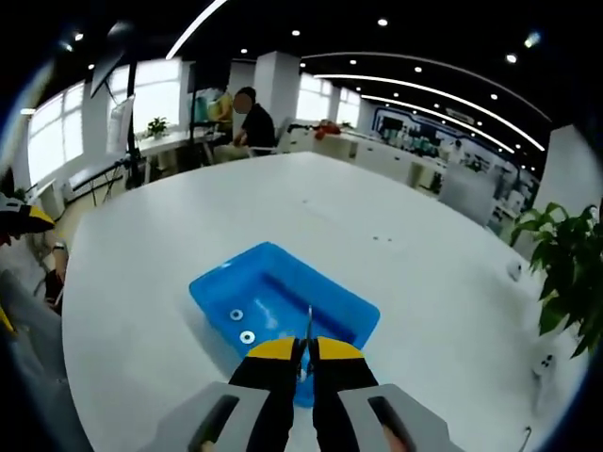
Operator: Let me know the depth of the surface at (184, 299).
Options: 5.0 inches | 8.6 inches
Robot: 8.6 inches
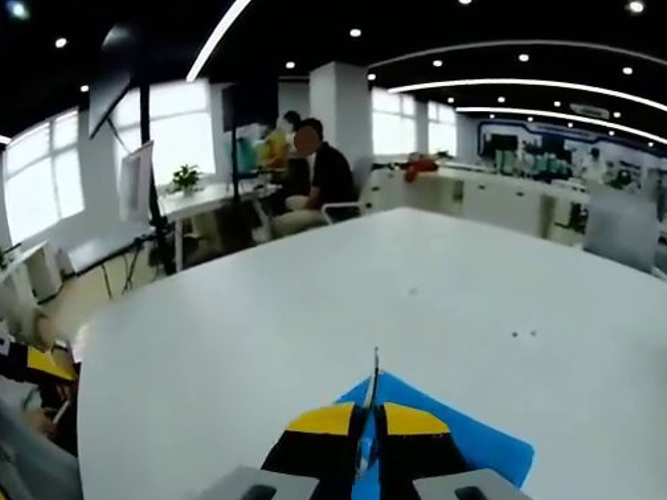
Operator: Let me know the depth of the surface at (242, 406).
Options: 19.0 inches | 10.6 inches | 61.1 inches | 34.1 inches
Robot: 10.6 inches
